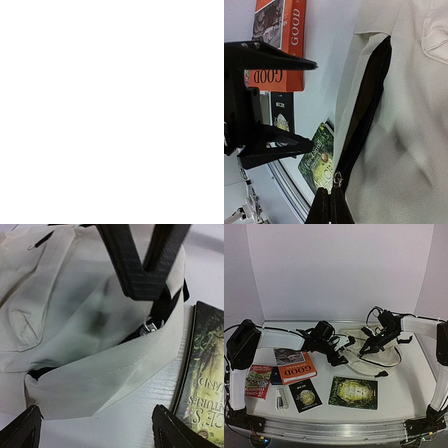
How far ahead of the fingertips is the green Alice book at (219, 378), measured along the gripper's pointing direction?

5.1 cm.

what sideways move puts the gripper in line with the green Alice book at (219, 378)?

Right 14.9 cm.

